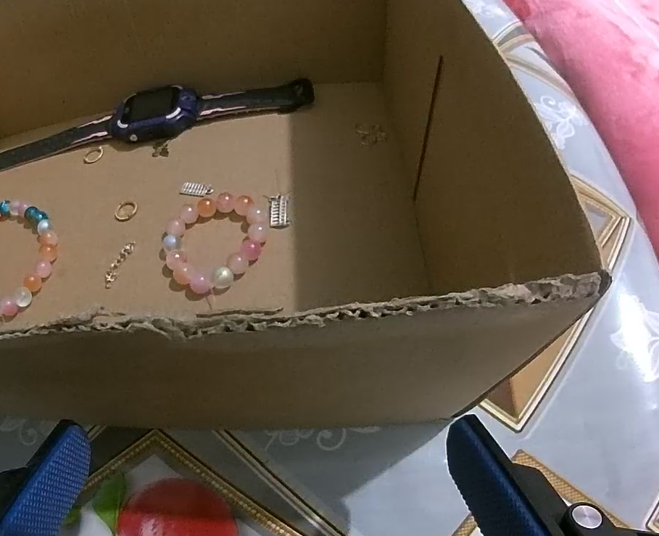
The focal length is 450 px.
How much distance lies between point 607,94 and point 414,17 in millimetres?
172

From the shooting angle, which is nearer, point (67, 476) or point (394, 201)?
point (67, 476)

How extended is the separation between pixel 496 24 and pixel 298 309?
275 mm

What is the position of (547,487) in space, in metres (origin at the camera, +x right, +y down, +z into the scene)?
(0.047, 0.044, 0.077)

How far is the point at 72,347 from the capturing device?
3.08 inches

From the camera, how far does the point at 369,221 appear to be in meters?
0.221

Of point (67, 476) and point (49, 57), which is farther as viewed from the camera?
point (49, 57)

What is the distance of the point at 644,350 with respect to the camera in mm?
168

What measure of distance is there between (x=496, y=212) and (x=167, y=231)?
159 mm

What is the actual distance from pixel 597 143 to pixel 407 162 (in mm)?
125

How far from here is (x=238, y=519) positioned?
0.152 meters

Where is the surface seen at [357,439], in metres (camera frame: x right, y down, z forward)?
(0.012, 0.068, 0.169)

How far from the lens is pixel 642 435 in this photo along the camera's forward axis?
0.150m

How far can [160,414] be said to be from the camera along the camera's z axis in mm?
141

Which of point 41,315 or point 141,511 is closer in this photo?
point 141,511

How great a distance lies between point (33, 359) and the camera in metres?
0.085

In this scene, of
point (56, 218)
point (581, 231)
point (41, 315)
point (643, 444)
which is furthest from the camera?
point (56, 218)

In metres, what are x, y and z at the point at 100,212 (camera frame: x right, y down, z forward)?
(-0.129, -0.034, 0.229)

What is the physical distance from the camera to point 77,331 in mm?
71

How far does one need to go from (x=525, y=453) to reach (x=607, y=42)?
12.44 inches

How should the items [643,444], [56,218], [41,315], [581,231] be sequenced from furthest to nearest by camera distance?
[56,218], [41,315], [643,444], [581,231]

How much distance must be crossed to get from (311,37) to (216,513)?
0.259 meters

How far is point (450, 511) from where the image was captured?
0.151 m
